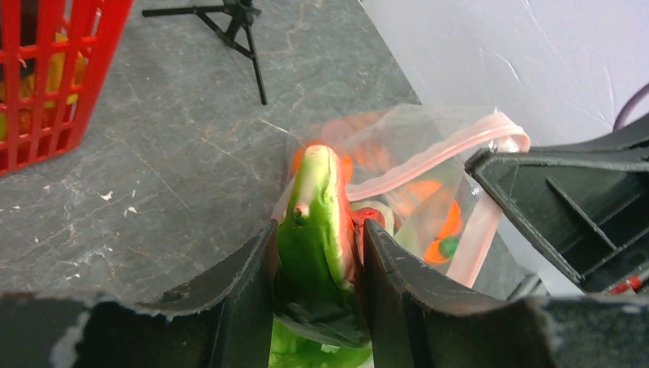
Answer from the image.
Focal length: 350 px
Q1. Which is nearest the camera out of point <146, 88> and point <179, 273>?
A1. point <179, 273>

Q2. Which is nearest the camera out of point <534, 154> and point <79, 247>?
A2. point <534, 154>

Q3. Which is nearest the camera out of point <618, 173> and point <345, 71>?
A3. point <618, 173>

Q4. the camera and point <489, 290> less than 330 millimeters apart?
A4. no

Q5. In three-dimensional space, how far apart are point <618, 173> and point <345, 71> (mm)?
A5. 513 millimeters

Q6. I'm wondering how far point <179, 273> is from point <534, 154>. Answer in mm.
A6. 311 millimeters

